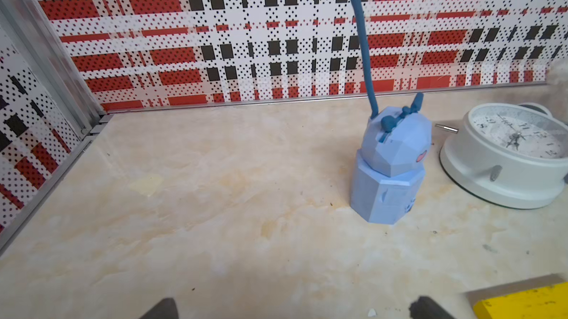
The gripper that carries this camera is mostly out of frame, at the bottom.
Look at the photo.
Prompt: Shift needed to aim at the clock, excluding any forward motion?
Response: I'd say 200 mm to the right and 4 mm up.

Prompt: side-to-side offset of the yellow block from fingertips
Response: For the yellow block: 168 mm to the right.

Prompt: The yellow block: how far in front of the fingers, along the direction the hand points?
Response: 42 mm or so.

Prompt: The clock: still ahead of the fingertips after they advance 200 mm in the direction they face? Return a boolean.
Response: False

